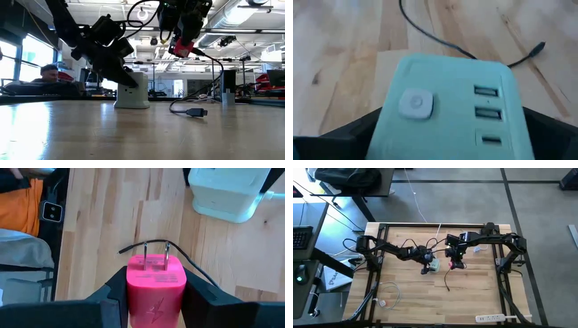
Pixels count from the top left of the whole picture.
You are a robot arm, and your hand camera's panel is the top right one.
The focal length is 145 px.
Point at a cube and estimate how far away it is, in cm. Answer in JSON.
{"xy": [448, 120], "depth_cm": 6.2}
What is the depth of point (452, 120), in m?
0.062
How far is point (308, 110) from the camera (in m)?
0.150
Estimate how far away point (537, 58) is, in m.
0.208
